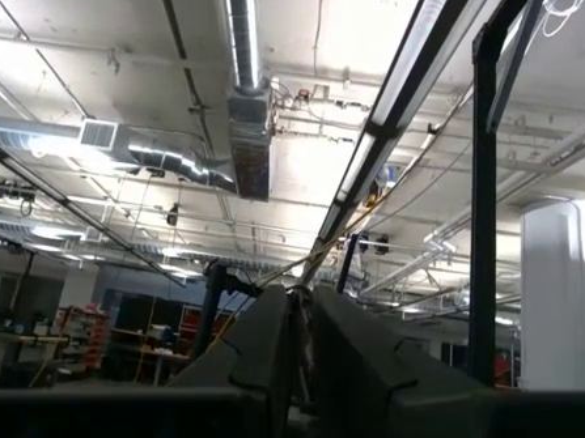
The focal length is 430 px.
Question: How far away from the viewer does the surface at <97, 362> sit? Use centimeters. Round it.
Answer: 485 centimetres.

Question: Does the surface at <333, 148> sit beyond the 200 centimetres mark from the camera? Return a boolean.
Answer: True

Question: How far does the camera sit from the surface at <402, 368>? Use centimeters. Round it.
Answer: 6 centimetres.

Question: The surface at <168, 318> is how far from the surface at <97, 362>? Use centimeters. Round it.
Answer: 97 centimetres.

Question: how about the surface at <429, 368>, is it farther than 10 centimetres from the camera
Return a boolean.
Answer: False

